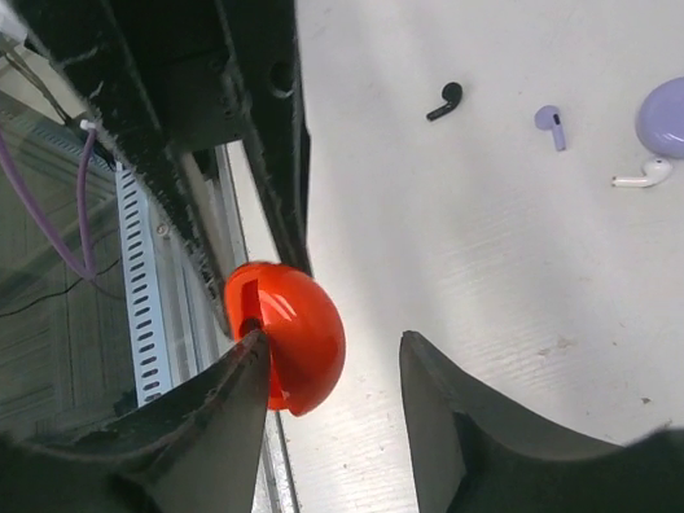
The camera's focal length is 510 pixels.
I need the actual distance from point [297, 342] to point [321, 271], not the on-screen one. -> approximately 0.243 m
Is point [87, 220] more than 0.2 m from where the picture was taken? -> yes
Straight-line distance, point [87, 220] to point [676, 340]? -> approximately 0.531 m
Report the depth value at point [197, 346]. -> approximately 0.414 m
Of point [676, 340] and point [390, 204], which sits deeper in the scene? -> point [390, 204]
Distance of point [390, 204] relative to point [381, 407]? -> approximately 0.148 m
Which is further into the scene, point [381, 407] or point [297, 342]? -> point [381, 407]
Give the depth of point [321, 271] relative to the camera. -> approximately 0.387 m
